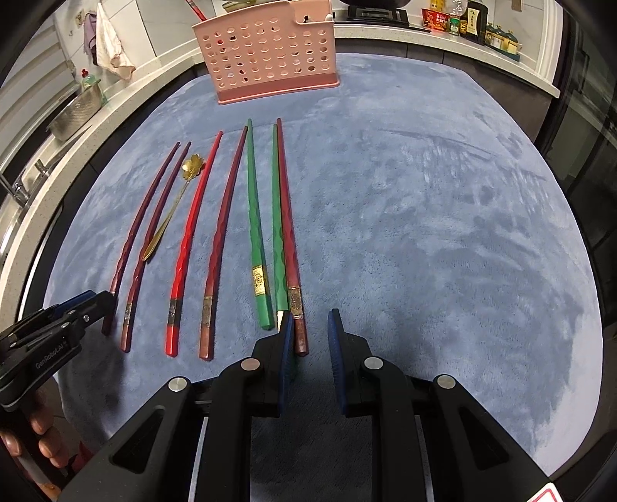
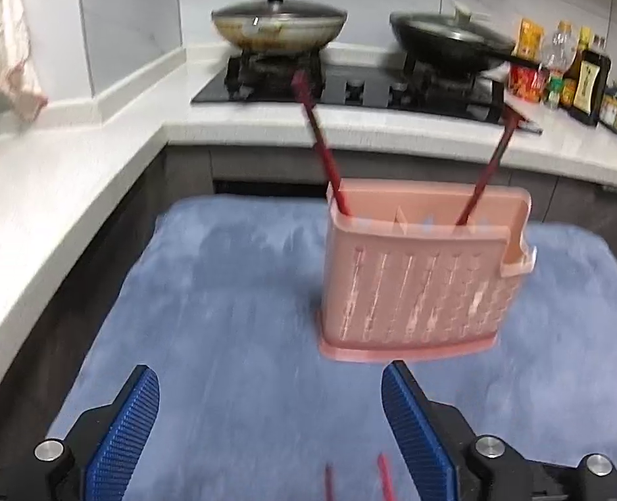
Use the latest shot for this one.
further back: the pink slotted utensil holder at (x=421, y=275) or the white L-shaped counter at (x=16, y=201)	The white L-shaped counter.
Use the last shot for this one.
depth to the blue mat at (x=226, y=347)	36.9 centimeters.
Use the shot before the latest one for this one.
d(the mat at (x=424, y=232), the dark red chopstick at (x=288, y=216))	9.7 centimeters.
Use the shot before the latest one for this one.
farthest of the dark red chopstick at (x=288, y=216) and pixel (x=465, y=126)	Pixel (x=465, y=126).
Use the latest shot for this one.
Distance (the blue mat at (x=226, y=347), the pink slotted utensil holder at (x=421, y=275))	19.1 centimeters.
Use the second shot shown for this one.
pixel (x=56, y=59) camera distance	59.7 centimeters.
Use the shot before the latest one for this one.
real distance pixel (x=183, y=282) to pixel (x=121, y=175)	25.1 centimeters.
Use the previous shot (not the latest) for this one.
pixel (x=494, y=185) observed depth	16.5 centimeters.
